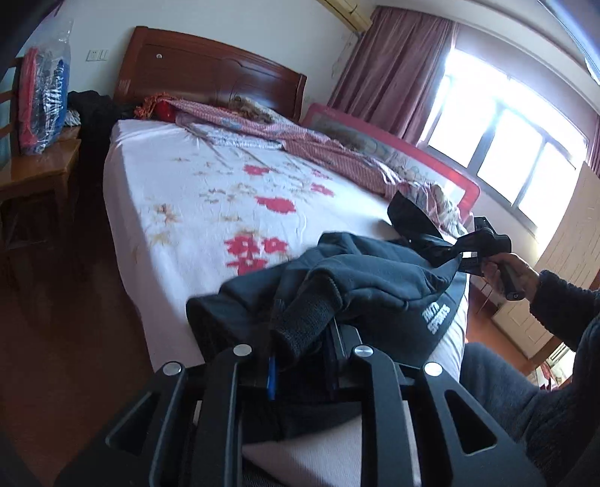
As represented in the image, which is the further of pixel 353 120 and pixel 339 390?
pixel 353 120

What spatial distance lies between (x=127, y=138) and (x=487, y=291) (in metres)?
2.807

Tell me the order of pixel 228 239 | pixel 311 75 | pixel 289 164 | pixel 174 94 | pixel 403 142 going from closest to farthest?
pixel 228 239
pixel 289 164
pixel 174 94
pixel 403 142
pixel 311 75

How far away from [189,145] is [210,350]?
0.786 metres

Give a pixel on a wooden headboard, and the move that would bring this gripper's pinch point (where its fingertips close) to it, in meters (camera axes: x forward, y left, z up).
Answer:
(210, 71), offset (1.159, 0.705, 1.455)

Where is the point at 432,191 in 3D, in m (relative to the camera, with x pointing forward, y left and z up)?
(1.065, -0.706, 0.329)

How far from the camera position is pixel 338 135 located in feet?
6.460

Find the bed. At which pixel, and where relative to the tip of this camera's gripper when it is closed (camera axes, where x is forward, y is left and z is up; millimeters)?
(187, 194), offset (287, 228, 153)

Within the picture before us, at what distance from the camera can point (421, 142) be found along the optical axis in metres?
2.020

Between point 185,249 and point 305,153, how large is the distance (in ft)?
3.372

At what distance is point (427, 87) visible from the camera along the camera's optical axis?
1.707 m

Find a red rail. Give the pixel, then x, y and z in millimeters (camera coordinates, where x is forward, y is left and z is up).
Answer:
(431, 165), at (1499, -1023, 683)

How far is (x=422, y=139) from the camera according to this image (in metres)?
2.000

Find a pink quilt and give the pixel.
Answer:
[318, 150]

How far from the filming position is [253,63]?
148.4cm

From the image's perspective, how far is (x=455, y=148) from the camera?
1.849m

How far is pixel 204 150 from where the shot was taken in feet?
2.336

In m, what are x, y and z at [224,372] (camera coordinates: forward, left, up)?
(0.067, 0.025, -0.040)

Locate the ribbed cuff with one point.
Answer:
(307, 318)

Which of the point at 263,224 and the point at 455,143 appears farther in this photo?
the point at 455,143

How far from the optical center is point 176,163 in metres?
0.532

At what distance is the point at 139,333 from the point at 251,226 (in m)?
0.620
